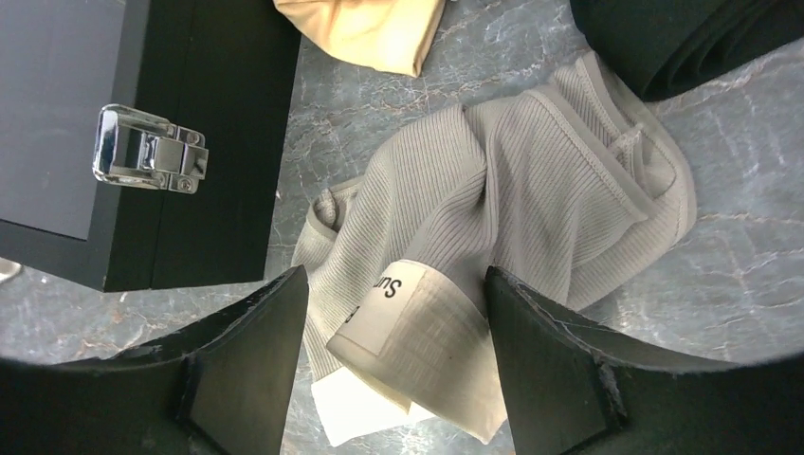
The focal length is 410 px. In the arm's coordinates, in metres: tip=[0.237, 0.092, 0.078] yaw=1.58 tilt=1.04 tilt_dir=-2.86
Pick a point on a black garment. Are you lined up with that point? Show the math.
Black garment: at (668, 43)
Spot straight below the gripper: (451, 273)
Offset right in the picture: about 0.094 m
Offset up in the picture: about 0.084 m
Picture right, in the arm's axes = (cos(yaw), sin(yaw)) = (cos(1.58), sin(1.58)) = (-0.009, 1.000)
Picture up, in the arm's axes = (-sin(yaw), cos(yaw)) = (-1.000, -0.009)
Move = offset right * picture right + offset up * picture up = 0.094 * (-0.009, 1.000) + 0.084 * (-1.000, -0.009) = (-0.085, 0.093) m
Target = tip + move = (0.237, 0.092) + (-0.085, 0.093) = (0.152, 0.185) m
Distance to move = sqrt((-0.085)^2 + 0.093^2) = 0.126 m
Lined up (within 0.02 m)? 0.126 >= 0.02, so no
